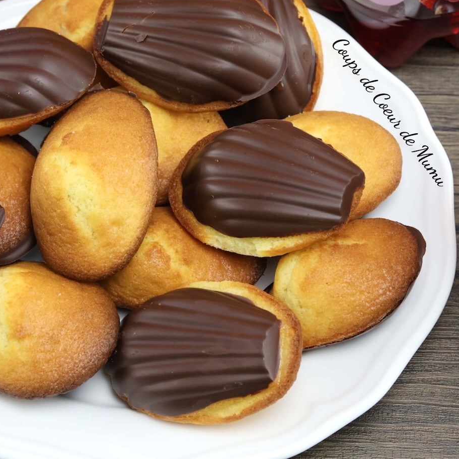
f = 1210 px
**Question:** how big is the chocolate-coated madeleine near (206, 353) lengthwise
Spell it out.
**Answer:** seven centimetres

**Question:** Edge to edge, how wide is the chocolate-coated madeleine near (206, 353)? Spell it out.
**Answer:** five centimetres

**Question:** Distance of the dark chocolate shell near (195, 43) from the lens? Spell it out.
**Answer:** forty-seven centimetres

